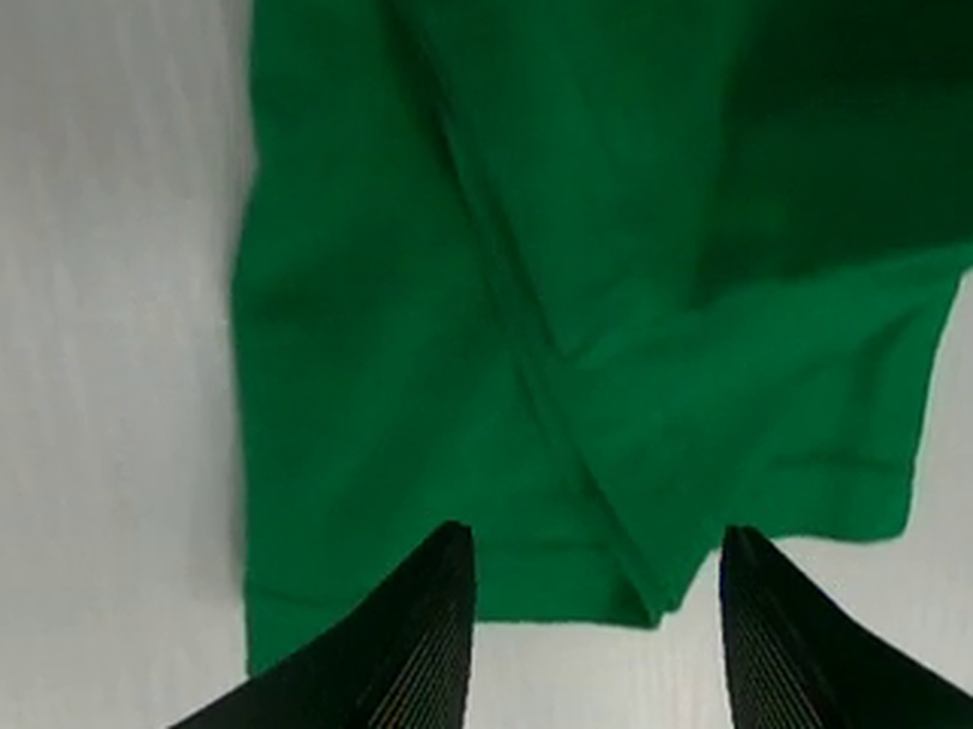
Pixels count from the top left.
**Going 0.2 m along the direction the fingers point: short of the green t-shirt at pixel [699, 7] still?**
No.

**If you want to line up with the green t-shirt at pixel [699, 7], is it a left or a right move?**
right

